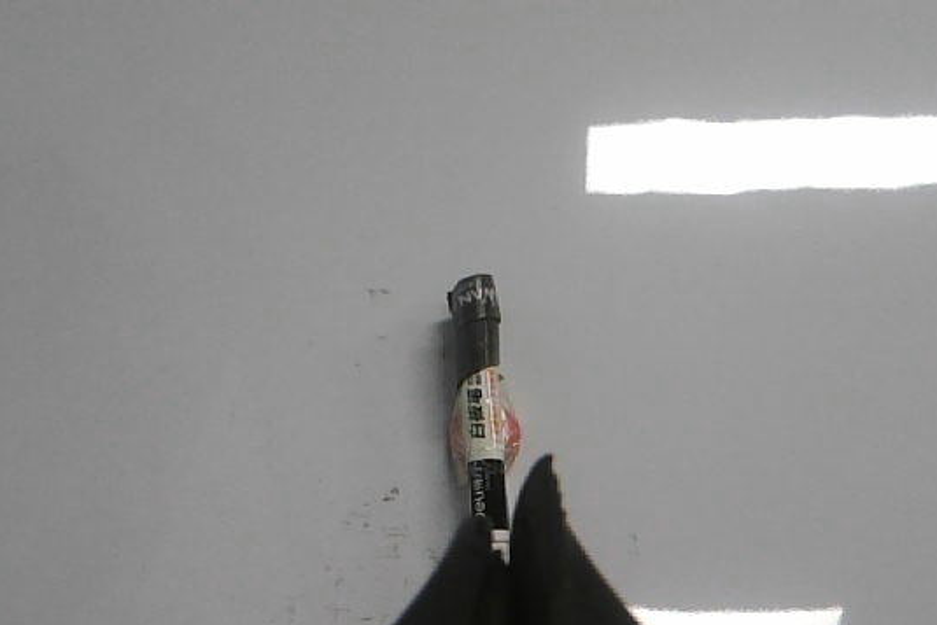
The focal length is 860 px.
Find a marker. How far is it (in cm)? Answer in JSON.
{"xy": [486, 433], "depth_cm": 34.2}
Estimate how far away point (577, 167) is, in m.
0.406
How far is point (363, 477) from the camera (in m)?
0.361
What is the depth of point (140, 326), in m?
0.378
